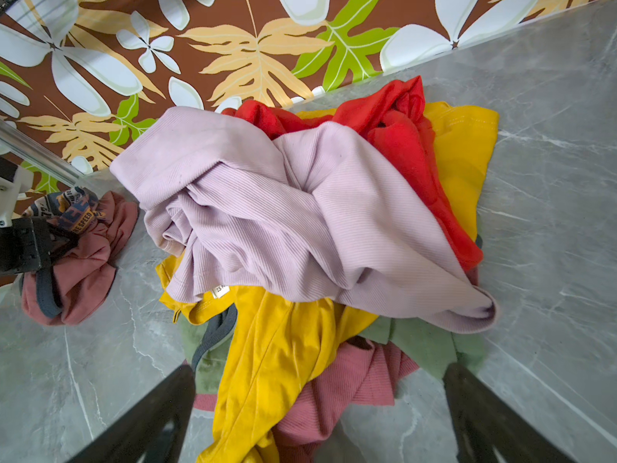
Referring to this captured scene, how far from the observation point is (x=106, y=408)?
33.6cm

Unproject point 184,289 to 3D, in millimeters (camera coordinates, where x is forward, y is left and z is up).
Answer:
(254, 118, -53)

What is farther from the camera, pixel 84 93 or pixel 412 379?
pixel 84 93

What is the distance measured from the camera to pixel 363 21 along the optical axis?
401 mm

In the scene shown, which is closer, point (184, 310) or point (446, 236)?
point (446, 236)

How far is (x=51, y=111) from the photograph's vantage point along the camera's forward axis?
0.606 m

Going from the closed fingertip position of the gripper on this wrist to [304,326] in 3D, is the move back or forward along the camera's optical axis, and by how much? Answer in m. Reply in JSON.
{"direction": "forward", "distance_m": 0.107}

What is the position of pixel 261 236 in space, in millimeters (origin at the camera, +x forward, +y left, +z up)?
(195, 34, -4)

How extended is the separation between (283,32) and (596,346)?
520 millimetres

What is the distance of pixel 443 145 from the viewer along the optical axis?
0.946 feet

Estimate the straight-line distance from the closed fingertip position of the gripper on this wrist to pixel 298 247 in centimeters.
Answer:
9.5

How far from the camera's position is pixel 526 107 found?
0.297m

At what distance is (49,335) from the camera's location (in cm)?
45.4

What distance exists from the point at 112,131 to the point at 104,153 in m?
0.097

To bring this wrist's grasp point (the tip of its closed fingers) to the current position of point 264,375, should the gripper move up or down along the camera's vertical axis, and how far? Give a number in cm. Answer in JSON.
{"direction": "down", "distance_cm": 4.7}

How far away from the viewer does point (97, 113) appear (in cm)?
59.7

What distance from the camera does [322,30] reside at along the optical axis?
41.8cm

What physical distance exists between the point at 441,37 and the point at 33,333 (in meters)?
0.836

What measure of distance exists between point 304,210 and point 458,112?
241 millimetres

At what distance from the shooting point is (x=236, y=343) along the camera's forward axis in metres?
0.206

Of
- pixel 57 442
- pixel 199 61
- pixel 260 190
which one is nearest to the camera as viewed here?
pixel 260 190

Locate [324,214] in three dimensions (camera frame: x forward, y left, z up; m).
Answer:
(0.184, -0.012, 0.011)

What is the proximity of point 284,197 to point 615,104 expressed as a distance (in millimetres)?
358

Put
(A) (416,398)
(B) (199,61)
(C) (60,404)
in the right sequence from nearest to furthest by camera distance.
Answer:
(A) (416,398) → (C) (60,404) → (B) (199,61)

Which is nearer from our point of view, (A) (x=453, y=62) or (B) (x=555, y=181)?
(B) (x=555, y=181)

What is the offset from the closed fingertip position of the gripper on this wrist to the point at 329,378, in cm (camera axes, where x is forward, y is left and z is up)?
(11.4, -1.5, -6.0)

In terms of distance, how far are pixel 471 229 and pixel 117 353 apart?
1.514 ft
